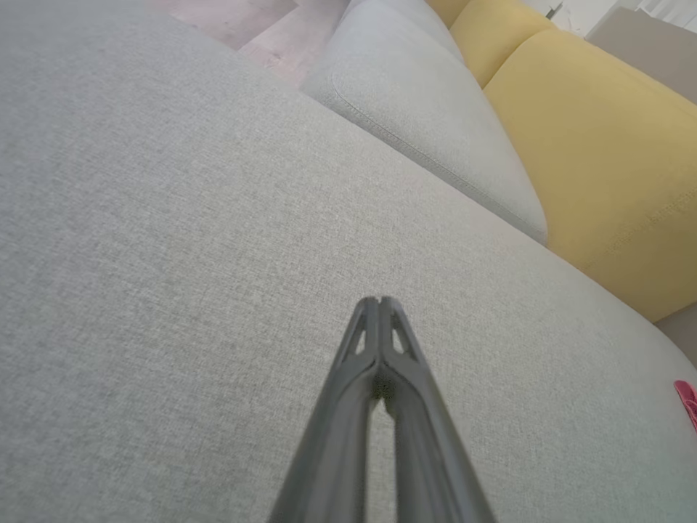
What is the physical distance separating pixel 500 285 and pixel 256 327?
24.0cm

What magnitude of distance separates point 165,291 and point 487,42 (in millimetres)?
1932

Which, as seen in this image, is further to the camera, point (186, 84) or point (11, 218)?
point (186, 84)

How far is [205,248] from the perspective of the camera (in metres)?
0.199

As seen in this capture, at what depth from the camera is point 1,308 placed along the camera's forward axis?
0.463ft

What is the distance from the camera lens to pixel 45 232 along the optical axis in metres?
0.166

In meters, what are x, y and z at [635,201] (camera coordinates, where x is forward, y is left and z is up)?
(0.621, -0.540, 0.114)

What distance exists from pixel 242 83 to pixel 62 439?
0.319m

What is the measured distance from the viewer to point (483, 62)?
1.560 metres

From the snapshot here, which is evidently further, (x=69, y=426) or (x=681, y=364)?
(x=681, y=364)

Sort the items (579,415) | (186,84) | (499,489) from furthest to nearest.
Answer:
(186,84)
(579,415)
(499,489)

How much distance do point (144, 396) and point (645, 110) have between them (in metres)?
0.981

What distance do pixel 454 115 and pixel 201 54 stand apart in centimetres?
53.4

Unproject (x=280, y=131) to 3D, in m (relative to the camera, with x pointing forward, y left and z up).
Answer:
(0.317, 0.058, 0.113)

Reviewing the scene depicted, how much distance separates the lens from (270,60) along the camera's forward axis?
1.355 meters

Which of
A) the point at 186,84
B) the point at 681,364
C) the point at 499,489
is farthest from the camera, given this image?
the point at 681,364

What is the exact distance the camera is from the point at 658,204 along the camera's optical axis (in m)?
0.589

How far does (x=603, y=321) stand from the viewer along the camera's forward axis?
41.1 centimetres

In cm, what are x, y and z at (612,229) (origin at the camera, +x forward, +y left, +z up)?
(64.5, -51.2, 6.4)

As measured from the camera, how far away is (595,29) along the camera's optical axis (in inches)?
58.16

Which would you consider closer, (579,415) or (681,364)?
(579,415)

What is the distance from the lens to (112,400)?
0.462ft

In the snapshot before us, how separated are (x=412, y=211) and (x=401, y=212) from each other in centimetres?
1.8
